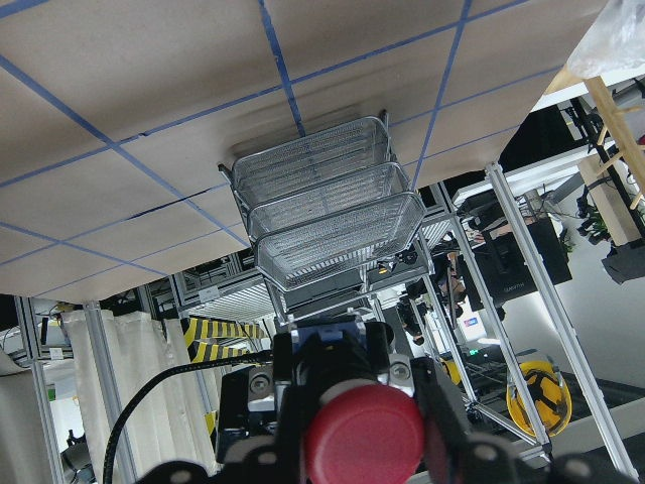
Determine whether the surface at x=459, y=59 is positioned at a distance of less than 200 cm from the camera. yes
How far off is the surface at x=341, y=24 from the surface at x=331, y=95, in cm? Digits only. 14.5
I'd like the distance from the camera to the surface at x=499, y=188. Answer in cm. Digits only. 125.3
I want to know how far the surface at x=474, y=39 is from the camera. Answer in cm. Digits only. 64.5
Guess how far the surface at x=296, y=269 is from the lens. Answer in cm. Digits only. 95.0
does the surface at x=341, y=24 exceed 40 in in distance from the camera no
